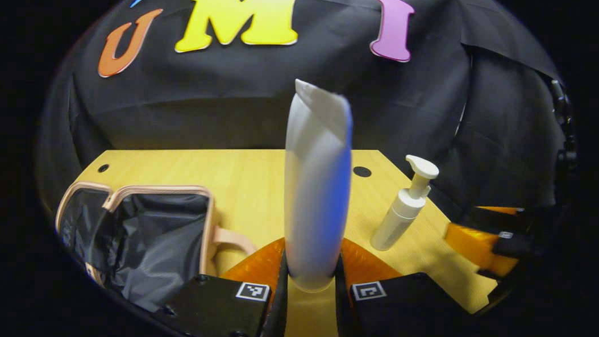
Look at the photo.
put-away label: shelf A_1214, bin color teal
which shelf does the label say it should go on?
the label says shelf A_1214.
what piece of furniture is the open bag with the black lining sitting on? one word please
table
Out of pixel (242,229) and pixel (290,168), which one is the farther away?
Pixel (242,229)
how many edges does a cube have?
a cube has 12 edges.
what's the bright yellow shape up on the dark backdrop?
it's a letter m.
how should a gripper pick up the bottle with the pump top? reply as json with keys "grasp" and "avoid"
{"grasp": "close gently around the body and keep it upright", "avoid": "pressing down on the pump head"}
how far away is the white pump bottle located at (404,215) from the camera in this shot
0.190 meters
